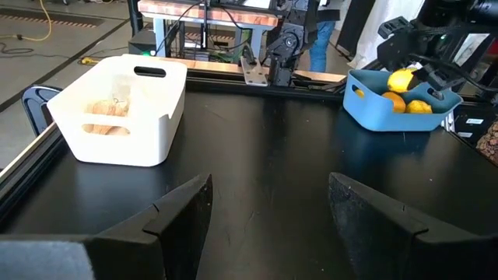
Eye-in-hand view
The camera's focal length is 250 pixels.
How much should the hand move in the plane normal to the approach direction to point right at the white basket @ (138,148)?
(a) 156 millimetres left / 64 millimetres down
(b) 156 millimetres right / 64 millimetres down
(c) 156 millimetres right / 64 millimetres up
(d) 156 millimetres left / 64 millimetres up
(a)
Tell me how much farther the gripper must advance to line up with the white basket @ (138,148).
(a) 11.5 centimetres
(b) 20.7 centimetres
(b)
